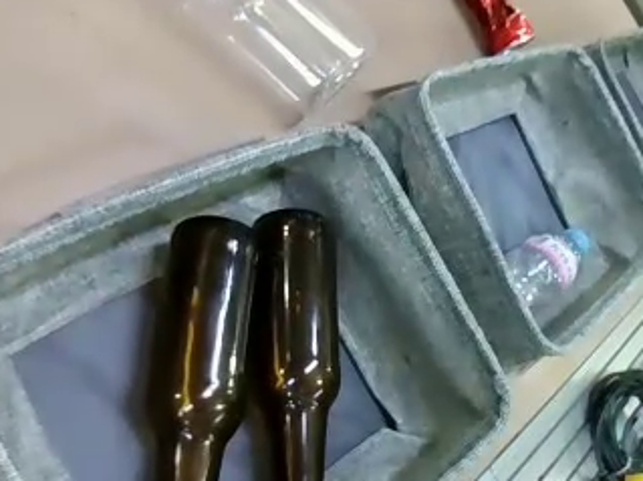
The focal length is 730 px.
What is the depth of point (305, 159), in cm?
46.5
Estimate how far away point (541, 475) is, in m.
0.82
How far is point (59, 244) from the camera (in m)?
0.31
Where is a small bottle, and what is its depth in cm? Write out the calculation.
Position in the image: (543, 264)
Edges: (532, 238), (569, 286)
Span in the image = sqrt((569 - 532)^2 + (286 - 238)^2) = 61 px
Physical span ≈ 5.3 cm
Distance from the camera = focal length * physical span / span in the image = 730 * 5.3 / 61 = 63.4 cm
